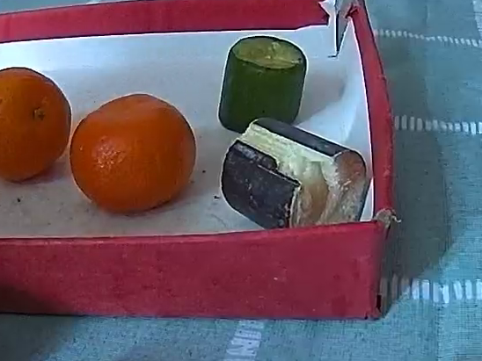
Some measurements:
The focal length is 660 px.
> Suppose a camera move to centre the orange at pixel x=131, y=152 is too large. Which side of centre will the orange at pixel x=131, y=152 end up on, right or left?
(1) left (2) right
(2)
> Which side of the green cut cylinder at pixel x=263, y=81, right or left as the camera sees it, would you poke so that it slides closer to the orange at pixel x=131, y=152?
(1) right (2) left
(1)
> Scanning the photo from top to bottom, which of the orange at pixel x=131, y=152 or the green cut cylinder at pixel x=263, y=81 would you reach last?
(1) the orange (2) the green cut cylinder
(1)
